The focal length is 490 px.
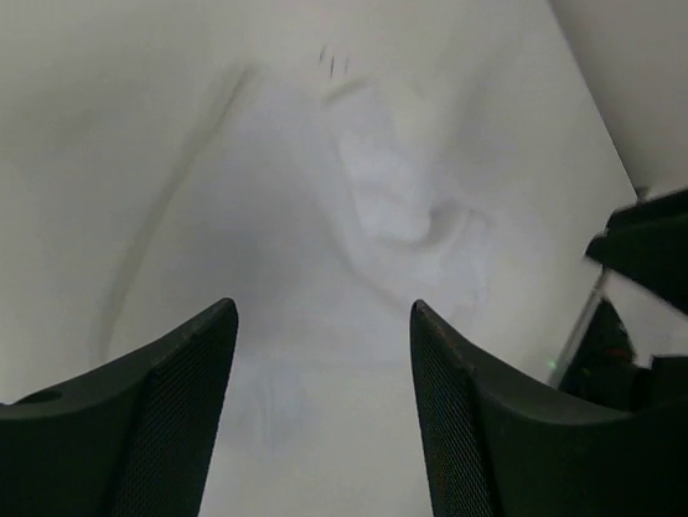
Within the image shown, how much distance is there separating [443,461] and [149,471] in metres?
0.057

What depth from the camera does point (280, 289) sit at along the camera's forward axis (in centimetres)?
33.8

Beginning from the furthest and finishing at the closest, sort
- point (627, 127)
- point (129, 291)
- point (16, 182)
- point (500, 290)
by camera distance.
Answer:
1. point (627, 127)
2. point (500, 290)
3. point (129, 291)
4. point (16, 182)

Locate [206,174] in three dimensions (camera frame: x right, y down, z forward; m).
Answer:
(-0.087, -0.053, 0.307)

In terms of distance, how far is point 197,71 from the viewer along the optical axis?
30.3 centimetres

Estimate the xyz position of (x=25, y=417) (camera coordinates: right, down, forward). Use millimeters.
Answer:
(-40, 20, 60)

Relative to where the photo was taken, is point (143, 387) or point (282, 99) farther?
point (282, 99)

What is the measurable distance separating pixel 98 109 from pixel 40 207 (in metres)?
0.063

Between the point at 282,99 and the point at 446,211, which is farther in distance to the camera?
the point at 446,211

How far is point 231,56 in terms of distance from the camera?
31.5 cm

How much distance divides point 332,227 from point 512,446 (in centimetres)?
30.8

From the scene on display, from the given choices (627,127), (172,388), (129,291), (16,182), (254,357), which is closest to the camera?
(172,388)

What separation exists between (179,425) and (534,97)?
0.518 m

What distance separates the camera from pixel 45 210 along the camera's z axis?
25.5 cm

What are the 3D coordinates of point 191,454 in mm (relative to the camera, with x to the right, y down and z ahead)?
(-33, 43, 107)

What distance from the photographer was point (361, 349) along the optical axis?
381 mm

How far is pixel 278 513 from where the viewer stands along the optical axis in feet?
1.113

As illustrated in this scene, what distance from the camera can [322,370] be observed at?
36.0 centimetres

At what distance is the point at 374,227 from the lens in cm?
38.7

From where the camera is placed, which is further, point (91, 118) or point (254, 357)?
point (254, 357)

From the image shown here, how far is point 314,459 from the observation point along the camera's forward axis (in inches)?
14.04

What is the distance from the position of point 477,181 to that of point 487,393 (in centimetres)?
40.4

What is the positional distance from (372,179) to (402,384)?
17.1cm
